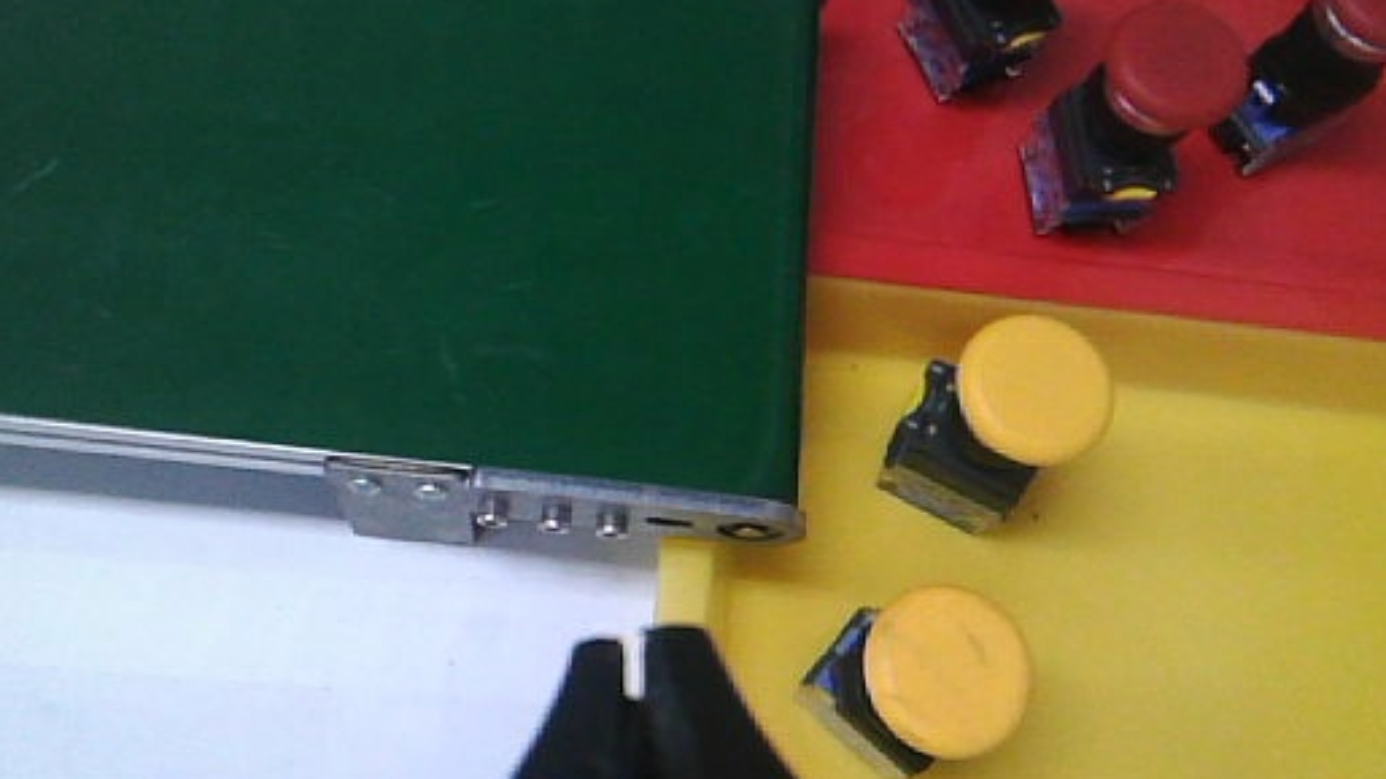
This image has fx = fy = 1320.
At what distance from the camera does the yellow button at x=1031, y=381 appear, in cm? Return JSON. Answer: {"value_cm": 31.9}
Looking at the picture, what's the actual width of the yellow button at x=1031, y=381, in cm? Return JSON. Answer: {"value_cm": 3.7}
